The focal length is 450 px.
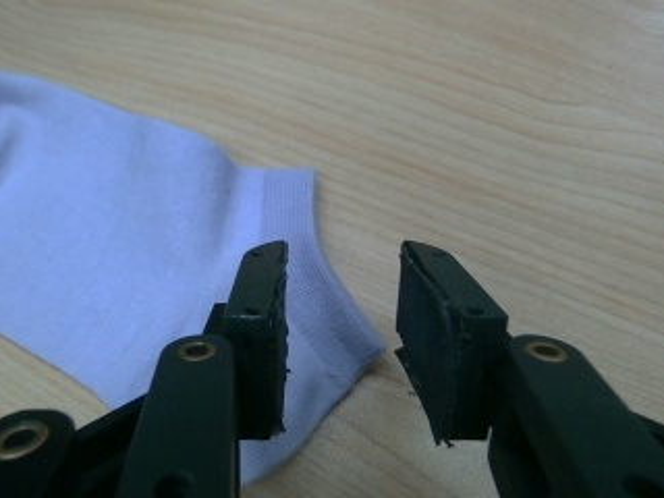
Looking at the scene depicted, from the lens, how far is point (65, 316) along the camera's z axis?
130mm

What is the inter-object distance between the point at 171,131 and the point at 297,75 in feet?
0.177

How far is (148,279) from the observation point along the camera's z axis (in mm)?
134

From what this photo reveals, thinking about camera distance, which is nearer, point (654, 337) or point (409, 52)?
point (654, 337)

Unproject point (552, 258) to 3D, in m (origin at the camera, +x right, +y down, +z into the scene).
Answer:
(0.067, 0.003, 0.140)

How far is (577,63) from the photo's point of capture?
0.175 meters

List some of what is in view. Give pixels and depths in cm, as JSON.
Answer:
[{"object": "sock", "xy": [61, 218], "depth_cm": 14.3}]

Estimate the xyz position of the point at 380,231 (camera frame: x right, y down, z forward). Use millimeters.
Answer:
(15, -6, 144)

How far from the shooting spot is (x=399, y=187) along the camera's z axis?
5.94 inches

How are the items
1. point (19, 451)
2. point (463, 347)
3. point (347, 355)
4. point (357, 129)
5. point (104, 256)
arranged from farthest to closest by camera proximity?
point (357, 129) > point (104, 256) > point (347, 355) > point (463, 347) > point (19, 451)

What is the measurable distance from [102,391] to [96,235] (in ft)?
0.167

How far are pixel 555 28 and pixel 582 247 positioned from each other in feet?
0.320

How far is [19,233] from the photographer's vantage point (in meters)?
0.141

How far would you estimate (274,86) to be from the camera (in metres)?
0.170

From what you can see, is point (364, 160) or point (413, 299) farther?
point (364, 160)

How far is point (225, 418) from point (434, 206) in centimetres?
11.0

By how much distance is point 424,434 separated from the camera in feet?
0.386

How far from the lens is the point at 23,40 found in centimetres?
18.1
